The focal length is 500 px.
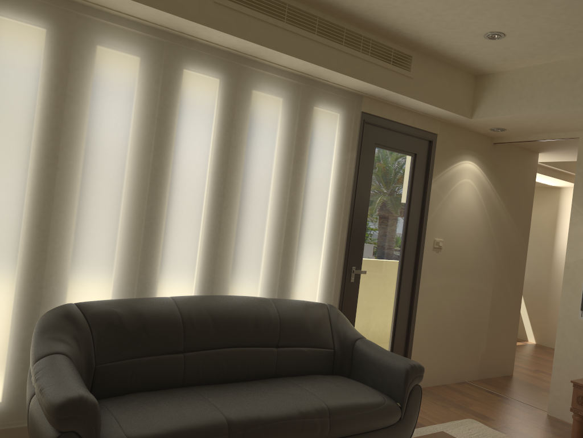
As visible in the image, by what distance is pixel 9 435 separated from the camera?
290cm

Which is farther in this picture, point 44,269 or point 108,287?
point 108,287

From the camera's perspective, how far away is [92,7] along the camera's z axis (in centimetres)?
299

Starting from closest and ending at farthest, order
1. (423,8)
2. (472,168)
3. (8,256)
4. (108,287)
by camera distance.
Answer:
(8,256) < (108,287) < (423,8) < (472,168)

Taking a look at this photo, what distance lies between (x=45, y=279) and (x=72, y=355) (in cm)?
57

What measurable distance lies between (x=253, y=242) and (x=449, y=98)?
2.21 meters

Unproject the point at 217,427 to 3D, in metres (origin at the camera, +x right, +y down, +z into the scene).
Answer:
(-0.37, 1.03, 2.49)

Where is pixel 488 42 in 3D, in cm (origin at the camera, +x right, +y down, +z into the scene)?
(150, -134, 384)

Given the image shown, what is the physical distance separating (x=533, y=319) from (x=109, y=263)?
23.5ft

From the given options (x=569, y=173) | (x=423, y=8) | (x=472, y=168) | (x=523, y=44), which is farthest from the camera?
(x=569, y=173)

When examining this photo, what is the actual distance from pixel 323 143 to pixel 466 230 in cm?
207

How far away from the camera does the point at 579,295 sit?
177 inches

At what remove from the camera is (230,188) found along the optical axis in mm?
3593

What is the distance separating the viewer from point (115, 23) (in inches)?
121

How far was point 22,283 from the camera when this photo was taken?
287 cm

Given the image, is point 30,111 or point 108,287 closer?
point 30,111

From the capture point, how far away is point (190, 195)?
342cm

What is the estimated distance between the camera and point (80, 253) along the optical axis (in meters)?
3.04

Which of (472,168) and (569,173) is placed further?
(569,173)

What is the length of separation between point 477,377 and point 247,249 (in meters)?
3.31

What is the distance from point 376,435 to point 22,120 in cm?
279

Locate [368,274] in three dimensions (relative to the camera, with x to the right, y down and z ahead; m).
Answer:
(0.69, 0.50, 4.53)

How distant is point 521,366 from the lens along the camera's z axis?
6.33m
